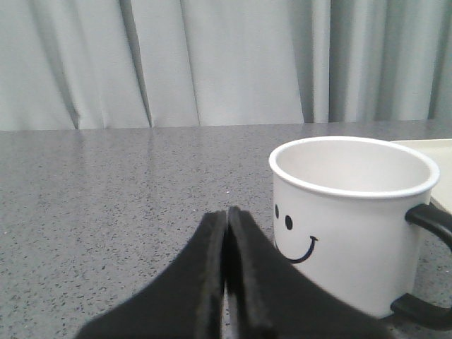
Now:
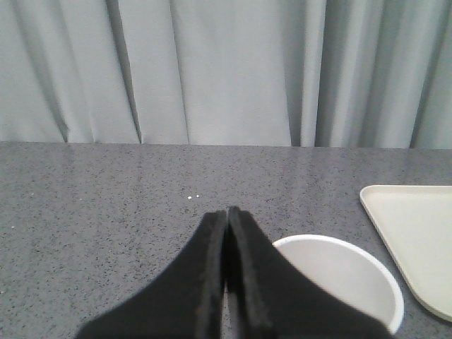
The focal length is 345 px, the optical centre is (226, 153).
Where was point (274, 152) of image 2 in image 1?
[287, 129]
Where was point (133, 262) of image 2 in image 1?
[145, 211]
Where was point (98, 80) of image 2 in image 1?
[108, 63]
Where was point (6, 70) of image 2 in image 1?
[19, 58]
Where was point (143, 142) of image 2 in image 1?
[154, 125]
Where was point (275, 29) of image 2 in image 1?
[281, 1]
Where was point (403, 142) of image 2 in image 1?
[421, 113]
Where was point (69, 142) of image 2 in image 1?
[80, 128]
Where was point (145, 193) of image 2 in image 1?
[157, 162]
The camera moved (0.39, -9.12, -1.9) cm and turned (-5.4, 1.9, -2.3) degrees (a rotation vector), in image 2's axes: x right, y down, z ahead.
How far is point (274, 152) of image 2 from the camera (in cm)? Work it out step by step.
Match in image 1: (287, 129)
Lens distortion: small
Without the rotation = (287, 129) rotated by (5.4, -1.9, 2.3) degrees = (277, 99)
Parallax in y = 99 − 152 = -53 px
Pixels from centre = 99 − 153 = -54 px
Depth = (focal length × move down − pixels from centre × move ahead) / parallax = (345 × (-9.12) − (-54) × (-1.9)) / (-53) = (-3146.4 − 102.6) / (-53) = -3249 / (-53) = 61.3 cm
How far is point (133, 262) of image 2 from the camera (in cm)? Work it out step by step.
Match in image 1: (145, 211)
Lens distortion: small
Without the rotation = (145, 211) rotated by (5.4, -1.9, 2.3) degrees = (132, 175)
Parallax in y = 175 − 262 = -87 px
Pixels from centre = 175 − 153 = 22 px
Depth = (focal length × move down − pixels from centre × move ahead) / parallax = (345 × (-9.12) − 22 × (-1.9)) / (-87) = (-3146.4 − (-41.8)) / (-87) = -3104.6 / (-87) = 35.7 cm
